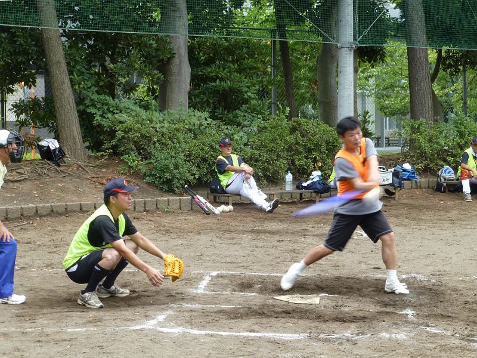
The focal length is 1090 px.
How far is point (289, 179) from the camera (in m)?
17.253
